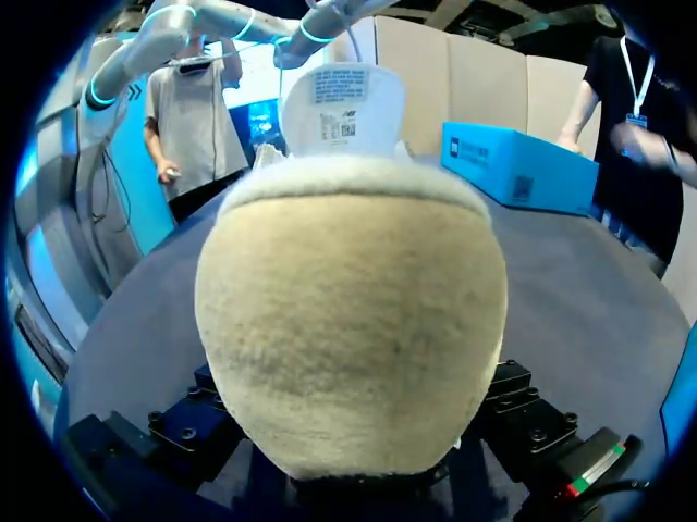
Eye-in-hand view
### Please tell me the depth of point <247, 277> as seen from the camera.
about 1.7 inches

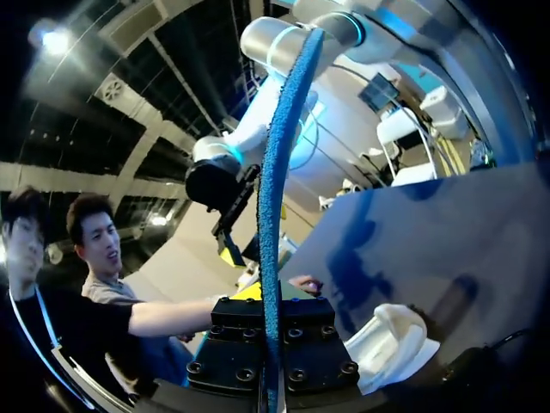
### Please tell me the depth of point <253, 152> as seen from the camera.
about 16.4 inches

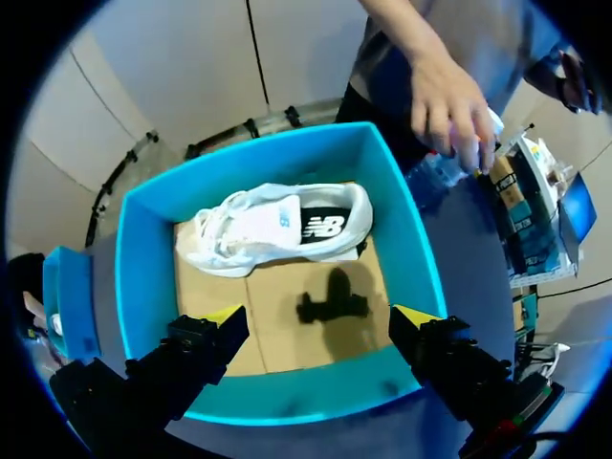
### Please tell me the depth of point <371, 292> as seen from the camera.
about 11.5 inches

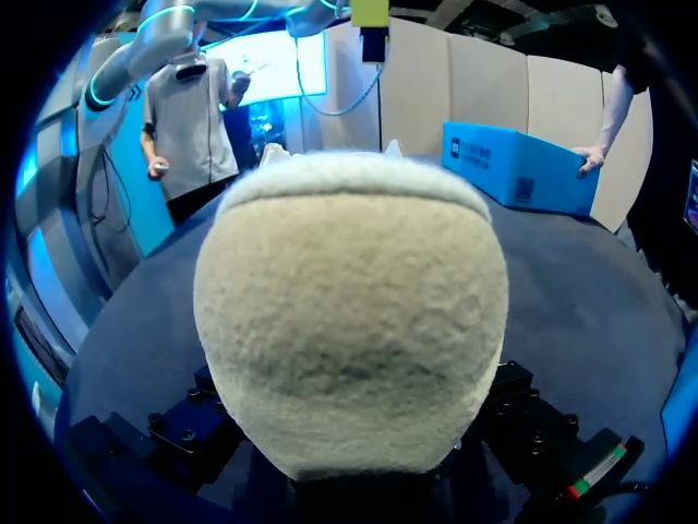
### Please tell me the depth of point <486, 153> as seen from the camera.
about 14.6 inches

